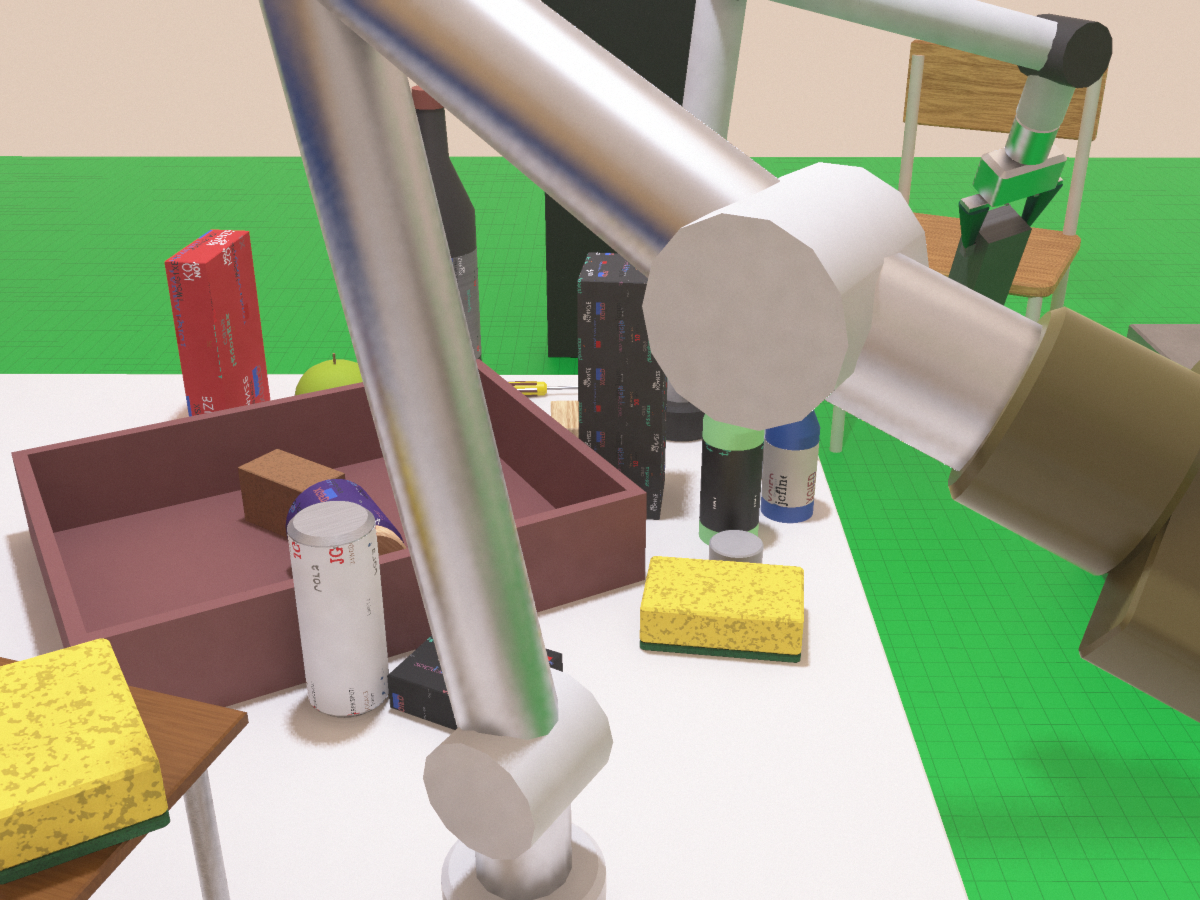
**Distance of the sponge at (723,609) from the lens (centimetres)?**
~85.5 cm

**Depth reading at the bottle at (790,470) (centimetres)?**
~101.2 cm

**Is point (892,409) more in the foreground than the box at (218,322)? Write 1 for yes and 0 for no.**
1

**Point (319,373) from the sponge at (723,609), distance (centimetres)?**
~47.4 cm

